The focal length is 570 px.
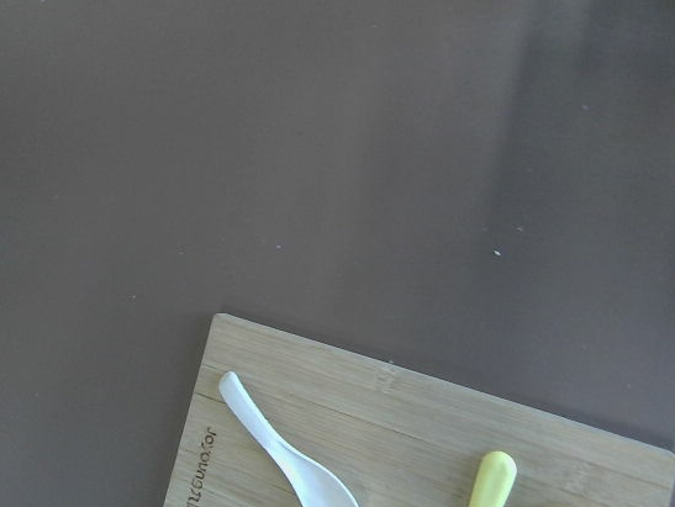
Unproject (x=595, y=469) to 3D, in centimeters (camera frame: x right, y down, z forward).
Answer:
(16.4, 13.7, 37.1)

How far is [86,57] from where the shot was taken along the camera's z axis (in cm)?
51.8

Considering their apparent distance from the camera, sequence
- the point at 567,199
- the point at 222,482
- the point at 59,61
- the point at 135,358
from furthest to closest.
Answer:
the point at 59,61
the point at 135,358
the point at 222,482
the point at 567,199

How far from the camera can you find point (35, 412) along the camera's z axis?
498 mm

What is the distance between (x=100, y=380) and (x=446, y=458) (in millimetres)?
293

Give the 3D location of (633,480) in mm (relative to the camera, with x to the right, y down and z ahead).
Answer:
(185, 142, 366)

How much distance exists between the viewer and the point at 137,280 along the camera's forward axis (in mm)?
484

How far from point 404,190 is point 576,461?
0.712 ft

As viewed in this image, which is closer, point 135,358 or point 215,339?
point 215,339

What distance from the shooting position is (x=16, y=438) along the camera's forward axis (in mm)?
500

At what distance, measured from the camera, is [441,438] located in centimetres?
39.6

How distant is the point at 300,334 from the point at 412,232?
0.384 feet

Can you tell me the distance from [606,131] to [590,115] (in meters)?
0.02

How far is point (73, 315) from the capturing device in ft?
1.63

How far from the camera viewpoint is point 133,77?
504 mm

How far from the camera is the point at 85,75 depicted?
51.7 cm

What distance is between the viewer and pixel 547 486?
0.38 metres

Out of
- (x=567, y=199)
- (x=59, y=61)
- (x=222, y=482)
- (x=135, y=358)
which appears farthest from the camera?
(x=59, y=61)

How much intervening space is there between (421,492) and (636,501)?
0.13 metres

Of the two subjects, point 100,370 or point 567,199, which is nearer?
point 567,199

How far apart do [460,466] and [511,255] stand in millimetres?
149

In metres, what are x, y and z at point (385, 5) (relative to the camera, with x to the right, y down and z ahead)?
(0.038, -0.197, 0.450)

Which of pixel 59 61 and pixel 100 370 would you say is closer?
pixel 100 370
